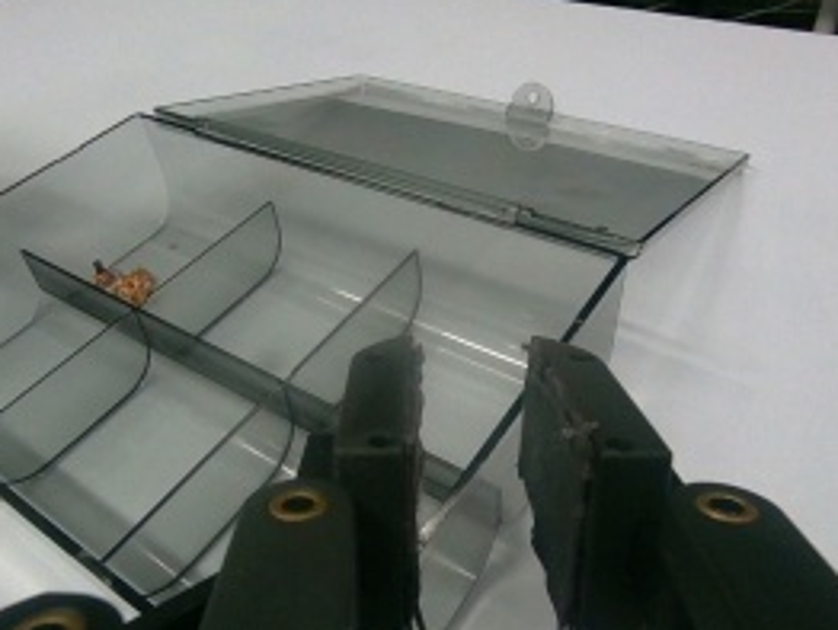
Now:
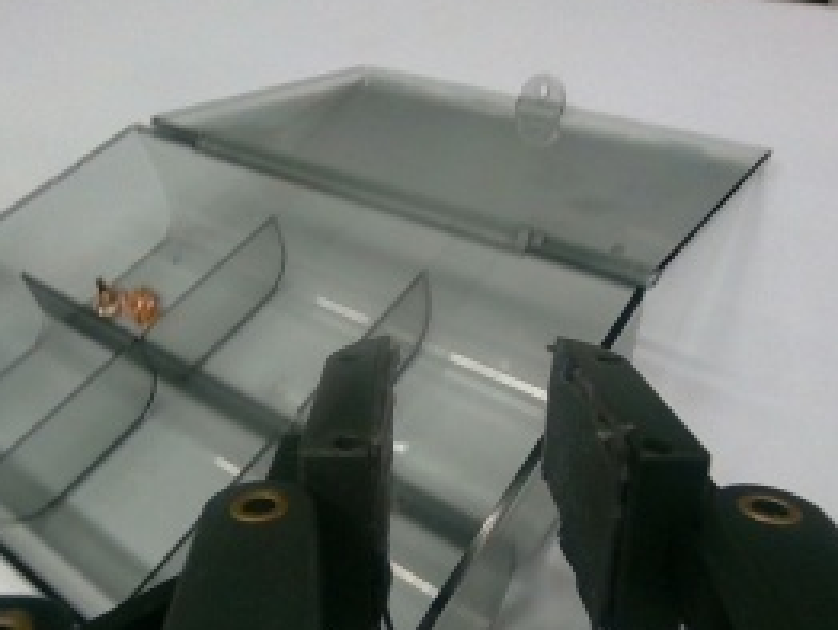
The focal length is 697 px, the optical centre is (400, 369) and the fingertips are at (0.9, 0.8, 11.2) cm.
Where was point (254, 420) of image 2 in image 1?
[248, 388]
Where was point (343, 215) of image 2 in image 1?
[340, 201]
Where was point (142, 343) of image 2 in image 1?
[140, 315]
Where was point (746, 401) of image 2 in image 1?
[721, 379]
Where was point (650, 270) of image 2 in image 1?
[633, 241]
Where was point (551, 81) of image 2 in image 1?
[540, 89]
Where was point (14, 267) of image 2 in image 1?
[12, 242]
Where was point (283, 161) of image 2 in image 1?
[282, 146]
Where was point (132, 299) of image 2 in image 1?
[129, 280]
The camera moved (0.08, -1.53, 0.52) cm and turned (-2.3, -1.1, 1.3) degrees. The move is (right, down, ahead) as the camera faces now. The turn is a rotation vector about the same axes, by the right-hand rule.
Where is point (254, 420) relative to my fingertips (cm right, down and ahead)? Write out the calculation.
In image 1: (248, 388)
Lens distortion: small
With the camera's turn undone = (248, 388) rotated by (2.3, 1.1, -1.3) degrees = (262, 363)
Parallax in y = 363 − 420 = -57 px
Pixels from centre = 363 − 369 = -6 px
Depth = (focal length × move down − pixels from centre × move ahead) / parallax = (697 × (-1.53) − (-6) × 0.52) / (-57) = (-1066.41 − (-3.12)) / (-57) = -1063.29 / (-57) = 18.7 cm
Right of the camera = (x − centre x) × depth / focal length = (254 − 400) × 18.7 / 697 = -3.9 cm
Down from the camera = (y − centre y) × depth / focal length = (420 − 369) × 18.7 / 697 = 1.4 cm
From the fingertips = (right, down, depth) − fingertips = (-3.9, 1.4, 18.7) − (0.9, 0.8, 11.2) = (-4.8, 0.6, 7.5) cm
Between the fingers? no
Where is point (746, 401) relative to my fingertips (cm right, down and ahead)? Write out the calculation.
In image 1: (721, 379)
Lens distortion: small
With the camera's turn undone = (721, 379) rotated by (2.3, 1.1, -1.3) degrees = (737, 343)
Parallax in y = 343 − 401 = -58 px
Pixels from centre = 343 − 369 = -26 px
Depth = (focal length × move down − pixels from centre × move ahead) / parallax = (697 × (-1.53) − (-26) × 0.52) / (-58) = (-1066.41 − (-13.52)) / (-58) = -1052.89 / (-58) = 18.2 cm
Right of the camera = (x − centre x) × depth / focal length = (746 − 400) × 18.2 / 697 = 9.0 cm
Down from the camera = (y − centre y) × depth / focal length = (401 − 369) × 18.2 / 697 = 0.8 cm
From the fingertips = (right, down, depth) − fingertips = (9.0, 0.8, 18.2) − (0.9, 0.8, 11.2) = (8.1, 0.0, 7.0) cm
Between the fingers? no
